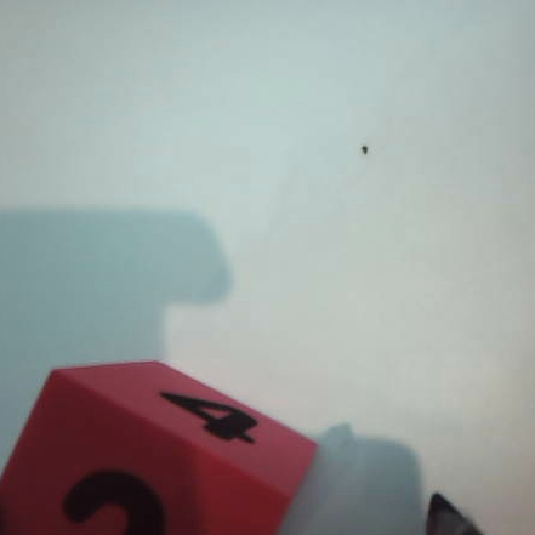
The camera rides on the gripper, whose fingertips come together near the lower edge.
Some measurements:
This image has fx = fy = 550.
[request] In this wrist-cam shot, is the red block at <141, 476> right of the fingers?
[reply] no
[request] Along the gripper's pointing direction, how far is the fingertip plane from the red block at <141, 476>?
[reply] 6 mm or so.
